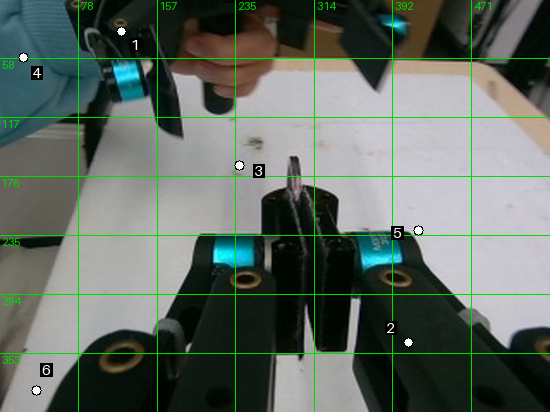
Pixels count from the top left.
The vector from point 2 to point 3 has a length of 34 cm.
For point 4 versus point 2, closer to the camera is point 2.
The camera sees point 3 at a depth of 38 cm.
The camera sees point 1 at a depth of 14 cm.
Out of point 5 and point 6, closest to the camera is point 6.
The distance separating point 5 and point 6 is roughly 31 cm.
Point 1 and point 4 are 20 cm apart.
